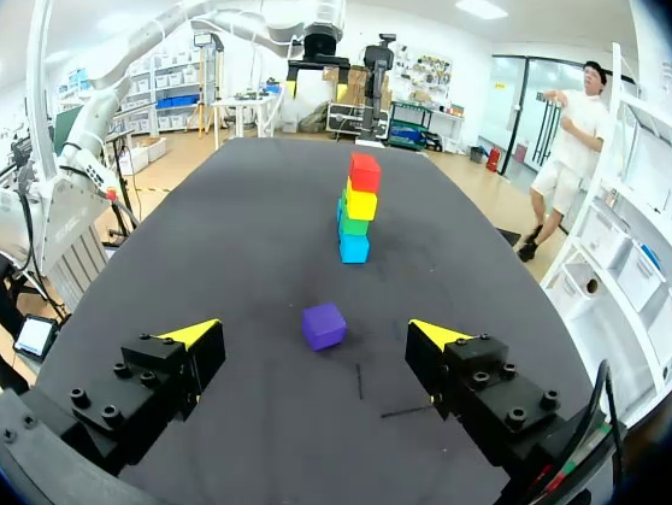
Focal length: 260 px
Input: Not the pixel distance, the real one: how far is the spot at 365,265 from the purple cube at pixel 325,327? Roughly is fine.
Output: Somewhere around 13 centimetres.
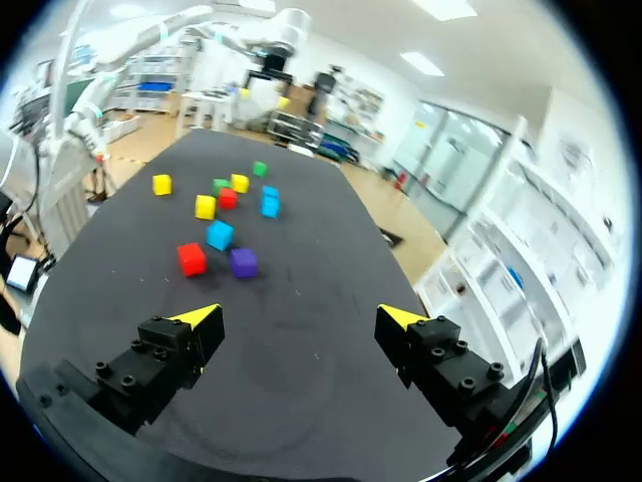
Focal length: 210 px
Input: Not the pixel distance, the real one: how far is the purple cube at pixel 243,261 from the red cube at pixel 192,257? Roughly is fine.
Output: Somewhere around 7 centimetres.
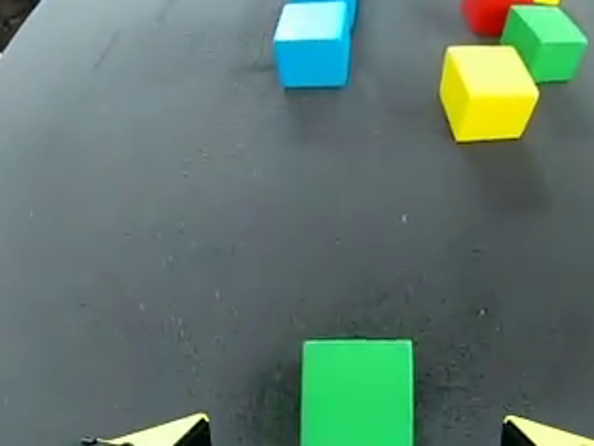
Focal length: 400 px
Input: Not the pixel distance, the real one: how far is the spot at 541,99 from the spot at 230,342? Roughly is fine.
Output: Somewhere around 18 centimetres.
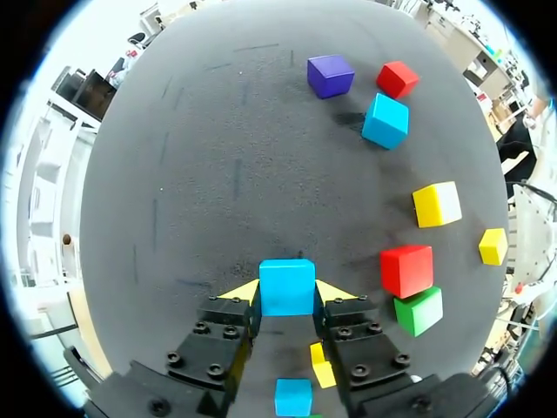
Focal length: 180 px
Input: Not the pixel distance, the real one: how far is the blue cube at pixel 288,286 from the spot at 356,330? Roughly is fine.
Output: Somewhere around 5 centimetres.
